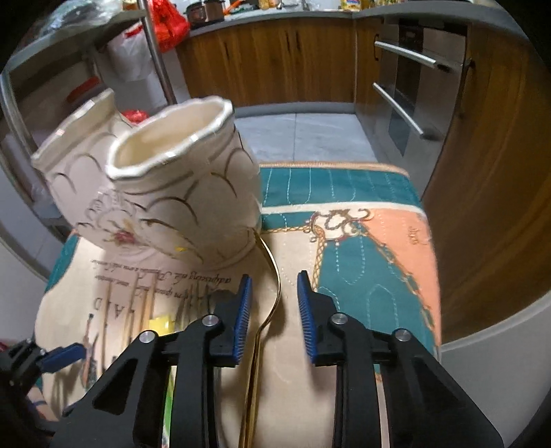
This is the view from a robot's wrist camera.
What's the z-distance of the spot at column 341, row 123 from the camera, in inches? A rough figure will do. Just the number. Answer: 50
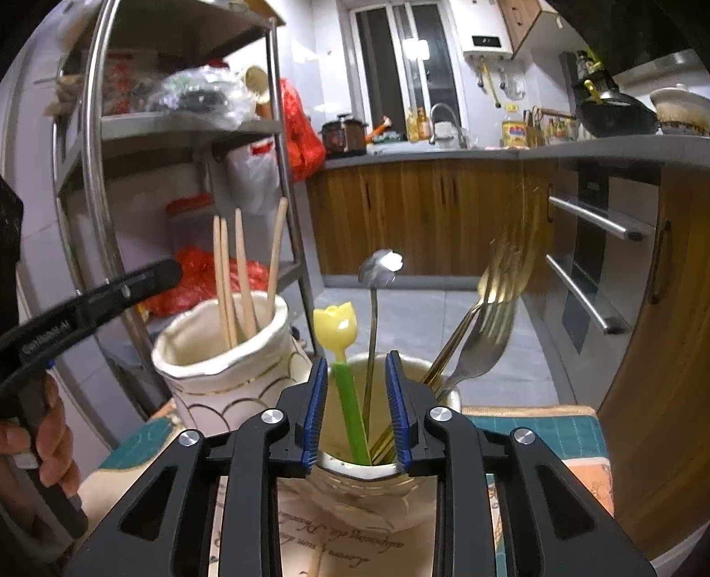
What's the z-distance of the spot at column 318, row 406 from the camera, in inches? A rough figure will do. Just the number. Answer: 4
